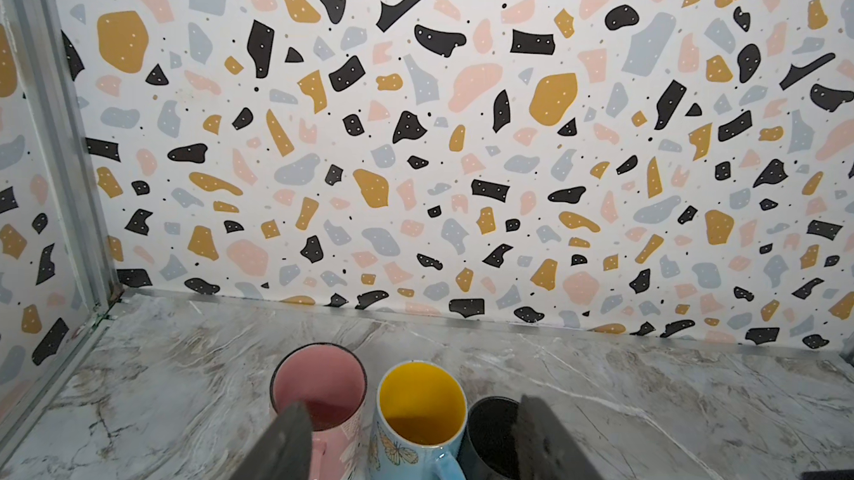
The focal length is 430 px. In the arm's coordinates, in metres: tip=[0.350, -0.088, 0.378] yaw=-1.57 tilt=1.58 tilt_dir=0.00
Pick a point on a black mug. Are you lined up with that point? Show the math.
Black mug: pixel (501, 479)
Spot straight below the gripper: below the image
Offset right in the image ≈ 0.119 m
Offset up in the image ≈ 0.161 m
Image right, in the arm's axes = (cos(yaw), sin(yaw)) = (cos(-1.57), sin(-1.57)) = (0.001, -1.000)
Image up, in the arm's axes = (-sin(yaw), cos(yaw)) = (1.000, 0.001)
Move = offset right · image right + offset up · image up = 0.119 · (0.001, -1.000) + 0.161 · (1.000, 0.001) = (0.161, -0.119) m
Goal = tip + move = (0.350, -0.088) + (0.161, -0.119) = (0.511, -0.207) m
Distance to move = √(0.161² + (-0.119)²) = 0.200 m
Lined up (within 0.02 m)? 0.200 ≥ 0.02, so no
